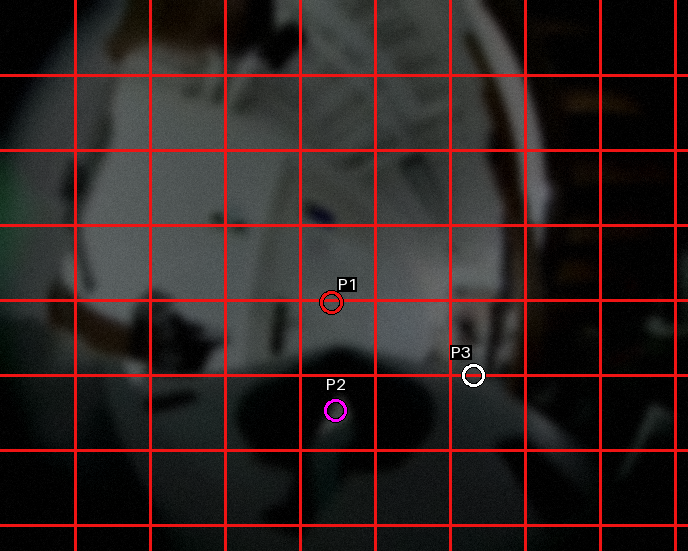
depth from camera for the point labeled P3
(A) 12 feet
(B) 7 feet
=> (B) 7 feet
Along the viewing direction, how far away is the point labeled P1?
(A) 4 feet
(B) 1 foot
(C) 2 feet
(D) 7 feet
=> (A) 4 feet
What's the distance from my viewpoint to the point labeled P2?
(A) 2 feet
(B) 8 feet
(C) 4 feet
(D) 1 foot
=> (C) 4 feet
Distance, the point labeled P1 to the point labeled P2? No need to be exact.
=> 3 feet
